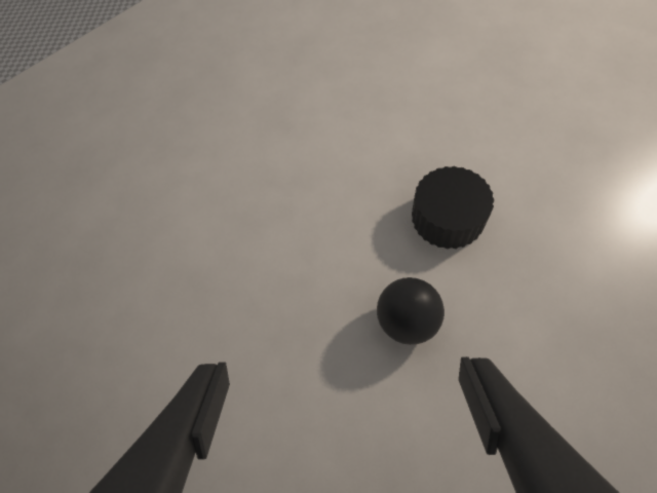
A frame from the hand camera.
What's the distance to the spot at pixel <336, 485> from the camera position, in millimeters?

About 249 mm.

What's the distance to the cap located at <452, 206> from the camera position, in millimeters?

About 296 mm.

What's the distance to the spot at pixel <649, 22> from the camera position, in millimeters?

About 399 mm.

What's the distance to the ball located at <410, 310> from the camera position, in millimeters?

About 250 mm.

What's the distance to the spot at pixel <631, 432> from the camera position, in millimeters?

About 247 mm.

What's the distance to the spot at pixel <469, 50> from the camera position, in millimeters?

About 404 mm.

